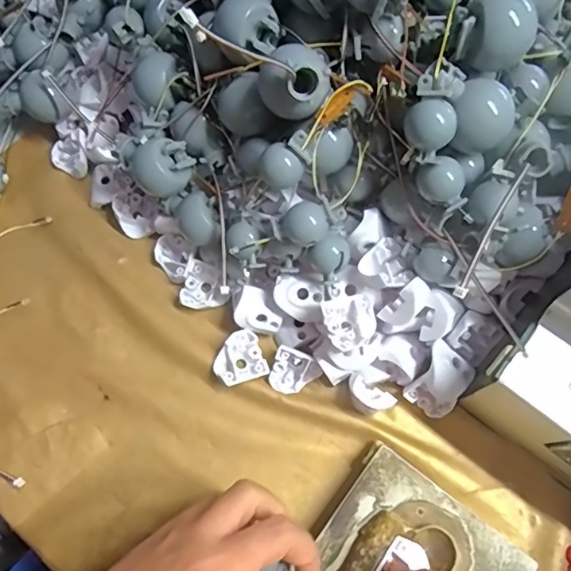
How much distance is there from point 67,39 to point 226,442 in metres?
0.32

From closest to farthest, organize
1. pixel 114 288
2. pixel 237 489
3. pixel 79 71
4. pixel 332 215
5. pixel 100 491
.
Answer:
1. pixel 237 489
2. pixel 332 215
3. pixel 100 491
4. pixel 114 288
5. pixel 79 71

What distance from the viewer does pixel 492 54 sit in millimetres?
257

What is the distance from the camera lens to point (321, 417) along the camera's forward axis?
13.17 inches

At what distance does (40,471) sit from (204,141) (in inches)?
9.22

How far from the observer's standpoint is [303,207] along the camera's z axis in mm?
293

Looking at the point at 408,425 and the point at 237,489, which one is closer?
the point at 237,489

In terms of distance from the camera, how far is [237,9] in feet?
0.94

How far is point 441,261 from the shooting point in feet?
0.98

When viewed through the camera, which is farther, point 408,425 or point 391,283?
point 408,425

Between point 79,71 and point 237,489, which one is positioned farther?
point 79,71

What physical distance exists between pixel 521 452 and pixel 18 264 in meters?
0.36

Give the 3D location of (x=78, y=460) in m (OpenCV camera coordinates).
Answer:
(-0.131, 0.111, 0.331)

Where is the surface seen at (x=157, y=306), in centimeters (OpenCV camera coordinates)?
(-8.9, 1.5, 36.5)

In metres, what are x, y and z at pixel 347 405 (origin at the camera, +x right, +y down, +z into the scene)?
(0.040, 0.078, 0.339)

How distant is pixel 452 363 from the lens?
0.32 m

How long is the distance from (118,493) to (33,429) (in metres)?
0.07

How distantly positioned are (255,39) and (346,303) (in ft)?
0.52

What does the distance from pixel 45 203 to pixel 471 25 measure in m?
0.32

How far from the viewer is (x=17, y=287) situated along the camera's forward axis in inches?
14.58

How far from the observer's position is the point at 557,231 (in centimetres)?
28.5

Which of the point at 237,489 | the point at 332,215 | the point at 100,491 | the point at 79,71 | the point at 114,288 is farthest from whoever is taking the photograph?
the point at 79,71

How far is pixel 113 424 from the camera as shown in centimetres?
33.6
